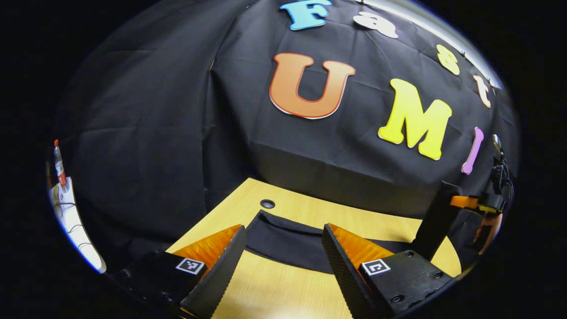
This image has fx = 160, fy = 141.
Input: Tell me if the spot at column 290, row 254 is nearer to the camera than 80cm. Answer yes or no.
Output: Yes
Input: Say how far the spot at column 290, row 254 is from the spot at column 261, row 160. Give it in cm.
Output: 43.2
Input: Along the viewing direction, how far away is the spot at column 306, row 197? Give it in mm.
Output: 629
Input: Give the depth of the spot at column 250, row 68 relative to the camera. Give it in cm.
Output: 54.9
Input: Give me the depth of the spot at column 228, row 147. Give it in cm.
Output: 69.1
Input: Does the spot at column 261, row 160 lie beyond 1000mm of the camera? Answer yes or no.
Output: No
